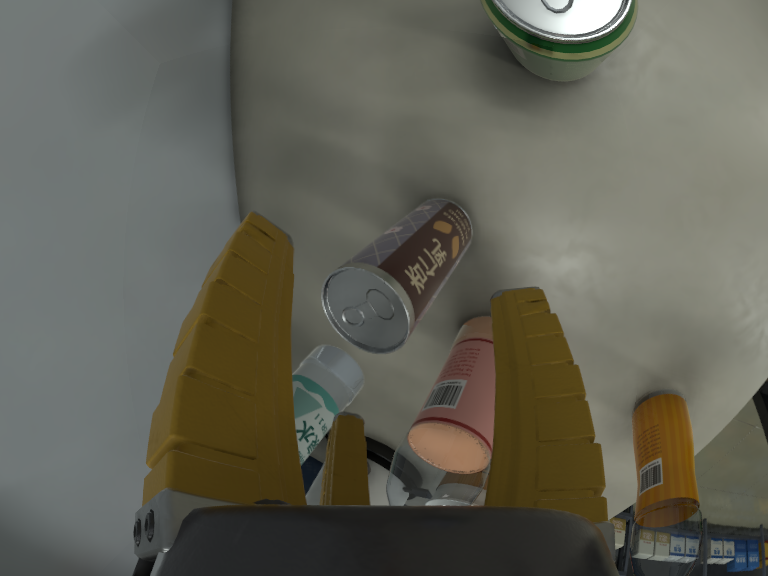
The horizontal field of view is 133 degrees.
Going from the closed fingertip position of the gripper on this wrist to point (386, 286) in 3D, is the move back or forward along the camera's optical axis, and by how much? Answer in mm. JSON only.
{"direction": "forward", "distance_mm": 22}

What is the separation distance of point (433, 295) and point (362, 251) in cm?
4.7

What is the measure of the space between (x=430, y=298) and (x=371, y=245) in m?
0.044

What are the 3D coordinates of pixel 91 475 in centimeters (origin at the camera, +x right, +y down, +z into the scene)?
(-34.5, 22.1, 23.7)

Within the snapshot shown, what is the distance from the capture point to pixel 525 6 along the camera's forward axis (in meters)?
0.081

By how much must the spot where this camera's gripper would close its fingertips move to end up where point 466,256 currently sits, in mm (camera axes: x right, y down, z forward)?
(72, -46, 136)

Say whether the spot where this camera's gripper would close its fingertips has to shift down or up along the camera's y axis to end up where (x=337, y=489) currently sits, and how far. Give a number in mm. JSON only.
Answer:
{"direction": "down", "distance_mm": 51}

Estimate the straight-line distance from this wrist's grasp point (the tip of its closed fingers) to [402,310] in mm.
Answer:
29

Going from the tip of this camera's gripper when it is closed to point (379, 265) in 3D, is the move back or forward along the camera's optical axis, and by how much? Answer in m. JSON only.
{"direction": "forward", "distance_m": 0.025}

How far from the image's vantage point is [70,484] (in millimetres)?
207

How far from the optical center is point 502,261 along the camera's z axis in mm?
257

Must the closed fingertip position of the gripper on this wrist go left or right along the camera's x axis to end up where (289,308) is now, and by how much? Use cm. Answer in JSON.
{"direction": "left", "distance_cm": 2.2}

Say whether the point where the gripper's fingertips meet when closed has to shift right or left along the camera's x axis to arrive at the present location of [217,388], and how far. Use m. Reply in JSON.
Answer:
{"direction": "left", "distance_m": 0.025}

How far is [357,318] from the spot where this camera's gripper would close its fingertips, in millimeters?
43

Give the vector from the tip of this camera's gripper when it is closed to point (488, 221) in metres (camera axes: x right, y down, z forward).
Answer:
(0.085, -0.072, 0.113)

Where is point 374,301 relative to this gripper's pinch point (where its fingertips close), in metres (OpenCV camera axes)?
(-0.002, -0.013, 0.030)

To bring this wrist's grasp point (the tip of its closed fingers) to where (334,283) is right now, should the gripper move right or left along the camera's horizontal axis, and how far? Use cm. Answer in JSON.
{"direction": "left", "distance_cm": 2.3}

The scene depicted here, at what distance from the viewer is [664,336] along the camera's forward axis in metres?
0.211

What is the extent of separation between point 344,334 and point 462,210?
0.133m

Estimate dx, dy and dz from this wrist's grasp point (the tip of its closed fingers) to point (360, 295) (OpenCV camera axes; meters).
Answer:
(-0.009, -0.016, 0.033)
